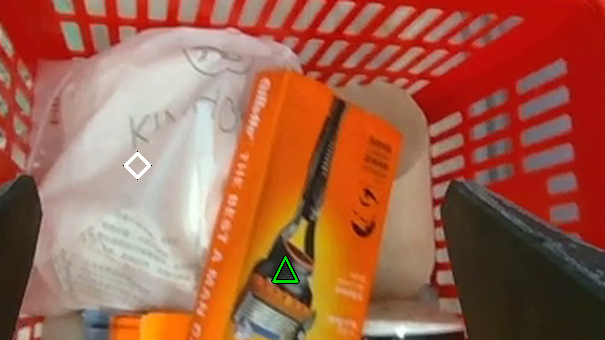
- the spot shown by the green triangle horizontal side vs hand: Right.
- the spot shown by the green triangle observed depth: 31.2 centimeters.
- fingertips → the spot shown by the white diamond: 17.7 centimeters.
